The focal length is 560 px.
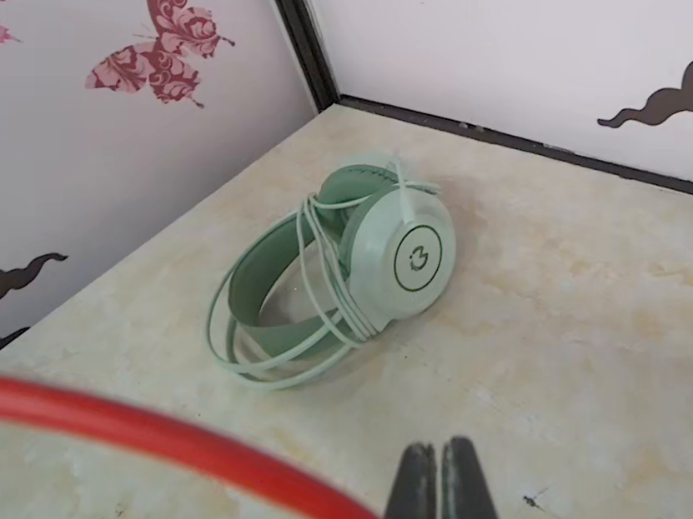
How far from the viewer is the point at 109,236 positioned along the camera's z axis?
2.538 ft

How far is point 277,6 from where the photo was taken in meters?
0.789

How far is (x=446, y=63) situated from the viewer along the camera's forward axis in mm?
661

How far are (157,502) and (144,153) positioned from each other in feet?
1.416

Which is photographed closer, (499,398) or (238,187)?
(499,398)

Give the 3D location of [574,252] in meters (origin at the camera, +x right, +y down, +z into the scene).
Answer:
(0.200, -0.007, 0.471)

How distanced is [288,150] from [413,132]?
0.175m

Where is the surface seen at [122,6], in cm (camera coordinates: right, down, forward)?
(-26.4, -28.8, 68.2)

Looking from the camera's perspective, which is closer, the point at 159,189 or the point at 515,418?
the point at 515,418

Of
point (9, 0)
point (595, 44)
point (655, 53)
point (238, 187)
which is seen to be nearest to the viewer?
point (655, 53)

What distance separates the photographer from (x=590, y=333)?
0.413 meters

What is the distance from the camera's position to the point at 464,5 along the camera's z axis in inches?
22.95

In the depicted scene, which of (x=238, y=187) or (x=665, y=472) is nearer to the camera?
(x=665, y=472)

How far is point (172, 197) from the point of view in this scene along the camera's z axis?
804 mm

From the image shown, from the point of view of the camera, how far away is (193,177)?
81.2 centimetres

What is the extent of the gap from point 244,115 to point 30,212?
0.908ft

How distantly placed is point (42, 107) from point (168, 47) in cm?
15.3

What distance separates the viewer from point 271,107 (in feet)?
2.769

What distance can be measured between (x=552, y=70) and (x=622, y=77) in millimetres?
78

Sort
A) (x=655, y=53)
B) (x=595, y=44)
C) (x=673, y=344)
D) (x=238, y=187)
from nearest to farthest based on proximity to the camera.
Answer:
(x=673, y=344) → (x=655, y=53) → (x=595, y=44) → (x=238, y=187)

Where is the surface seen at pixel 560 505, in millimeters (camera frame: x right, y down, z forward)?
(130, 135, 349)

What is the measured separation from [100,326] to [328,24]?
1.503 feet

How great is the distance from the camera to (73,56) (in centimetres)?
67.5
